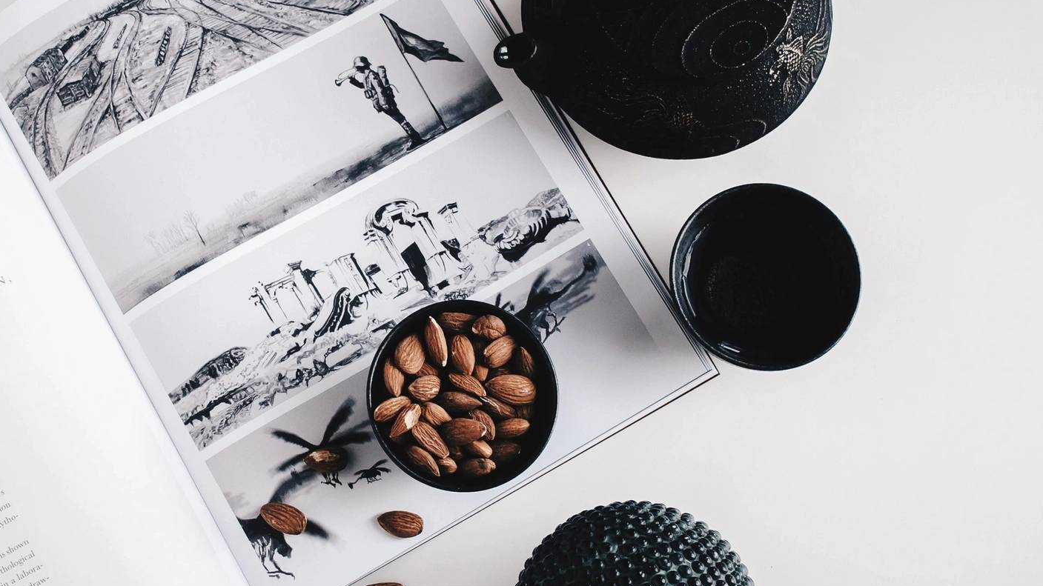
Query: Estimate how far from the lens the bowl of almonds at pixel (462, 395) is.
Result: 490 millimeters
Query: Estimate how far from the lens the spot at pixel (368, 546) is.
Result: 519 millimeters
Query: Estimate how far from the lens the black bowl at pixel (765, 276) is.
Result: 506 millimeters
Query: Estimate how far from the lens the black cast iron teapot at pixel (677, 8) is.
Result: 448 millimeters
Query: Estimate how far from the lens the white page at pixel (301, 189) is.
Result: 528 millimeters
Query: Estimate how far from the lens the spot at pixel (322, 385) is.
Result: 522 millimeters
